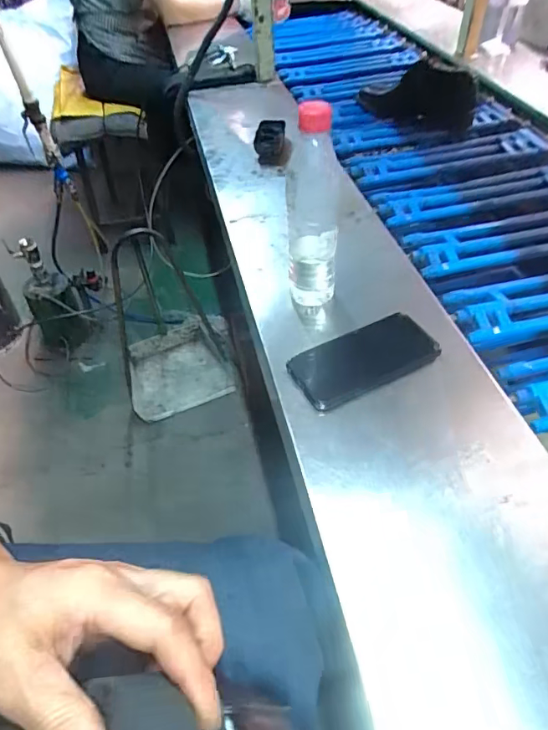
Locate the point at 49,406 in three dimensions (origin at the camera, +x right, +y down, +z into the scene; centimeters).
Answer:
(-79.7, 14.9, 167.9)

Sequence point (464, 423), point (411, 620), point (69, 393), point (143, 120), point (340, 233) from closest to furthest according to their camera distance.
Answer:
point (411, 620) → point (464, 423) → point (340, 233) → point (69, 393) → point (143, 120)

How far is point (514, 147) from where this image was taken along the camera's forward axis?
101.2 cm

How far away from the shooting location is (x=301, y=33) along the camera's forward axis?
1.695 metres

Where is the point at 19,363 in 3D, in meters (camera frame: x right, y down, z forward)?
(-0.944, -0.003, 1.759)

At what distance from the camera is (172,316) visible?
1.772 m

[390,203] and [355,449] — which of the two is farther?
[390,203]

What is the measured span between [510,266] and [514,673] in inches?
22.61

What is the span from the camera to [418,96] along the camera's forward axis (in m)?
1.107

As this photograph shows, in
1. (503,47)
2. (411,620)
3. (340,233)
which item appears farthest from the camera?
(503,47)

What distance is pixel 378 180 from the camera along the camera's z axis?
3.106ft

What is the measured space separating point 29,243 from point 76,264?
236 mm

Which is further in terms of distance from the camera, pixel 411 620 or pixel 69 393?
pixel 69 393

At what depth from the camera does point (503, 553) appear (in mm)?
393

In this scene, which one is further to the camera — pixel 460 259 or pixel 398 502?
pixel 460 259

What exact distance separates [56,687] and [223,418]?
1304 mm

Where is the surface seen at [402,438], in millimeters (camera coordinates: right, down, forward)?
(131, 75, 477)

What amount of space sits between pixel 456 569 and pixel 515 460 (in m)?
0.134

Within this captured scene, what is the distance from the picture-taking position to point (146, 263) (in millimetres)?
1588

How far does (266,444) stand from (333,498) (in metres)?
1.003

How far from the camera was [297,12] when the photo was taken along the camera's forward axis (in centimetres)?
190.1

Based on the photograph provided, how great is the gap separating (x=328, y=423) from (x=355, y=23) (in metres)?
1.902

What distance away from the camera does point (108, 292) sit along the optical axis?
1.813m
